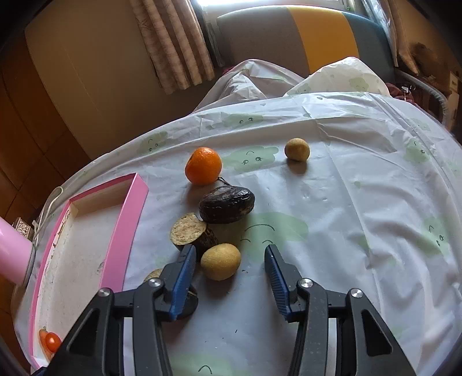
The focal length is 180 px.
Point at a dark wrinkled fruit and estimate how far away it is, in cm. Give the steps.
Position in the image: (227, 204)
Edges: (199, 208), (254, 200)
Span in the image = √((254 − 199)² + (208 − 200)²) = 56 px
Actual span ≈ 4.2 cm
Distance from the camera = focal length × actual span ÷ span in the image = 180 × 4.2 ÷ 56 = 13.5 cm
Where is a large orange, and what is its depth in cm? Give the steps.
Position in the image: (202, 169)
Edges: (194, 184), (213, 150)
Span in the image = √((213 − 194)² + (184 − 150)²) = 39 px
Actual span ≈ 4.0 cm
Distance from the camera = focal length × actual span ÷ span in the image = 180 × 4.0 ÷ 39 = 18.5 cm
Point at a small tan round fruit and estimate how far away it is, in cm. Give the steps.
Position in the image: (220, 261)
Edges: (202, 269), (240, 254)
Span in the image = √((240 − 202)² + (269 − 254)²) = 41 px
Actual span ≈ 2.8 cm
Distance from the camera = focal length × actual span ÷ span in the image = 180 × 2.8 ÷ 41 = 12.3 cm
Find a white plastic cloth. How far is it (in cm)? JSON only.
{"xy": [369, 217], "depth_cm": 11.4}
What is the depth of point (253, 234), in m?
0.141
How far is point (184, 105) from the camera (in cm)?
99.2
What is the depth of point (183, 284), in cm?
8.5
